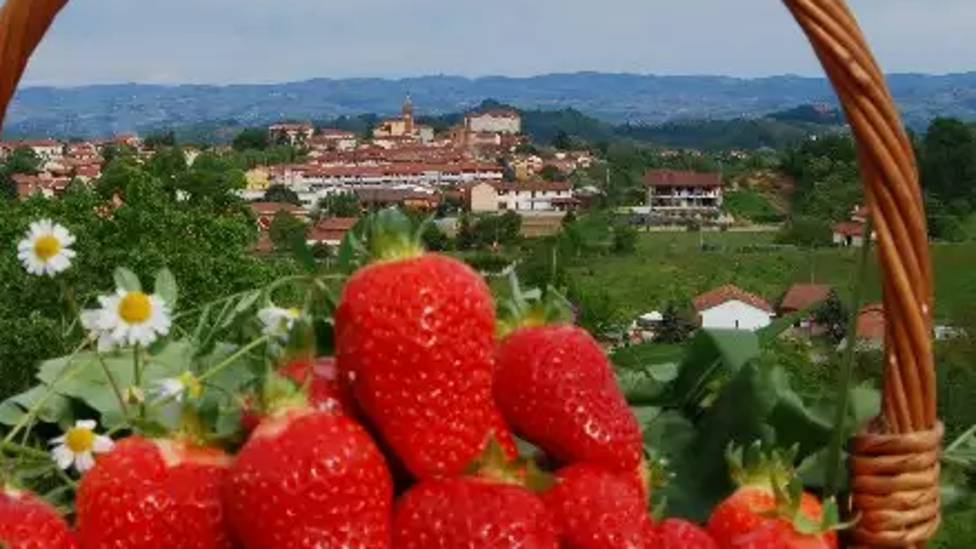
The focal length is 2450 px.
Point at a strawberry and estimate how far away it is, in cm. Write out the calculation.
Pixel: (419, 352)
Endpoints: (387, 214), (443, 474)
Span in the image = sqrt((443 - 387)**2 + (474 - 214)**2) = 266 px
Actual span ~ 5.6 cm
Depth = focal length * actual span / span in the image = 2450 * 5.6 / 266 = 51.6 cm
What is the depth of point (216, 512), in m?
0.504
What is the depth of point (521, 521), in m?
0.493
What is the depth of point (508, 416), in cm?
53.2
